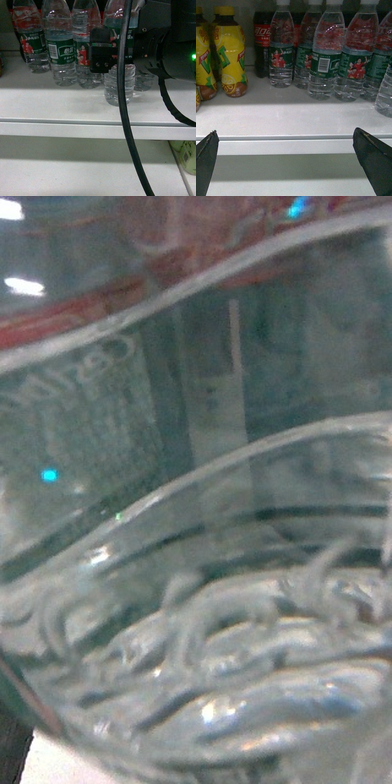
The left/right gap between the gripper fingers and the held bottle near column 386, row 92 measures 23.1 centimetres to the right.
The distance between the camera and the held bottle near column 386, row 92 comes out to 33.1 centimetres.
